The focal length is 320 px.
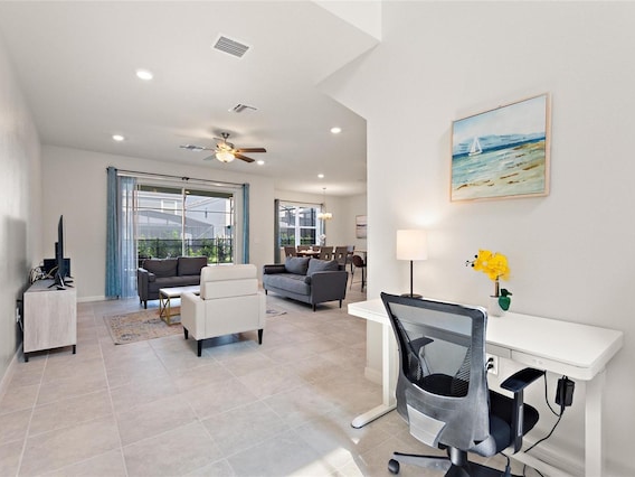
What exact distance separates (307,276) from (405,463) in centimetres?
402

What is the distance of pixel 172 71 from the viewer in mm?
3209

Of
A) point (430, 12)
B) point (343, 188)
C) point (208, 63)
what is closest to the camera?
point (430, 12)

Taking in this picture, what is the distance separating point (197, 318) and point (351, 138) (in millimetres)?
3776

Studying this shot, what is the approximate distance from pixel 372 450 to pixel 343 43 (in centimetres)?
311

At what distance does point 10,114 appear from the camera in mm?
3021

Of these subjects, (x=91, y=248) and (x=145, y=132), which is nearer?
(x=145, y=132)

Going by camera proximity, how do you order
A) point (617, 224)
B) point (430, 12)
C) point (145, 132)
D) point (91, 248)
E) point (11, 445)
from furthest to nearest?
1. point (91, 248)
2. point (145, 132)
3. point (430, 12)
4. point (11, 445)
5. point (617, 224)

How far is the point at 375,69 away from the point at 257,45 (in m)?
1.07

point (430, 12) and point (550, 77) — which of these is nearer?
point (550, 77)

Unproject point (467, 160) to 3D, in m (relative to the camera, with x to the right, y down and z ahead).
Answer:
(1.06, -0.55, 2.22)

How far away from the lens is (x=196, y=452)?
186 centimetres

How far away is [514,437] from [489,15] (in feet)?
8.14

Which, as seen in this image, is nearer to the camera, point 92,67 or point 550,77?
point 550,77

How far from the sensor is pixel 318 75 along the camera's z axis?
326cm

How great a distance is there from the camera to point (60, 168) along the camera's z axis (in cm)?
591

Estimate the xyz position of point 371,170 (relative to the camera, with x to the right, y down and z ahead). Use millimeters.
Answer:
(509, -635, 2963)

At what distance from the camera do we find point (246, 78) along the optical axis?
3356mm

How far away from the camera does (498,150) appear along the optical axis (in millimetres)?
2067

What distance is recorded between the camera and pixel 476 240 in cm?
220

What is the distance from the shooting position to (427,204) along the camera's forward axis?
2.52 meters

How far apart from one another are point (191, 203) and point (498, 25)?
695cm

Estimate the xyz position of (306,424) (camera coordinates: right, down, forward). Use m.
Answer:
(-0.07, 1.27, 2.15)
